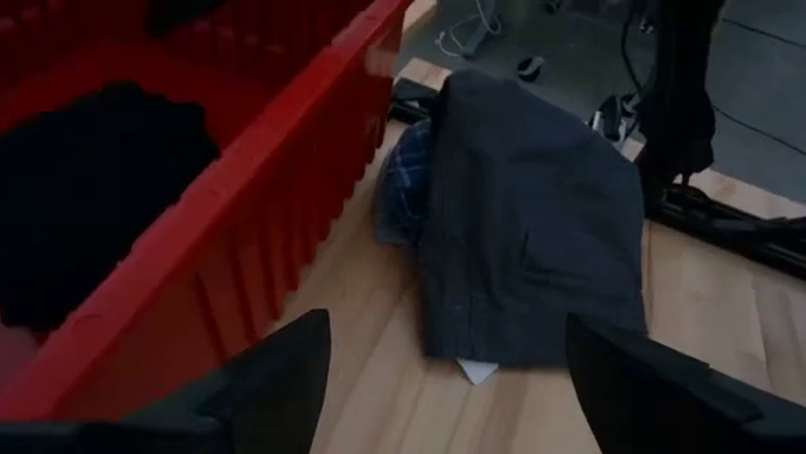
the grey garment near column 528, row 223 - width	20.0 cm
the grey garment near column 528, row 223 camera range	40.2 cm
